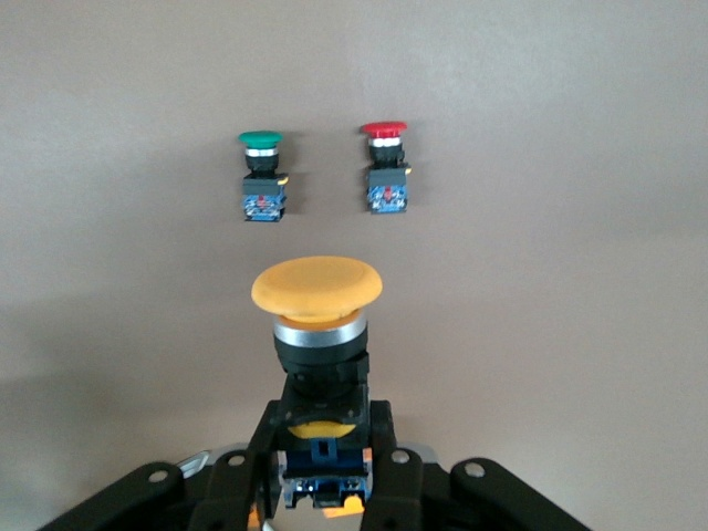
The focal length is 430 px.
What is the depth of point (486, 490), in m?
0.100
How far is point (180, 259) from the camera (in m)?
0.438
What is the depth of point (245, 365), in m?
0.478
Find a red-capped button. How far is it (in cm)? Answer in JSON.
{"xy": [379, 129], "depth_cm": 35.9}
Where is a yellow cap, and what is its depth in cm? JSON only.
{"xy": [311, 288], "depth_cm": 12.6}
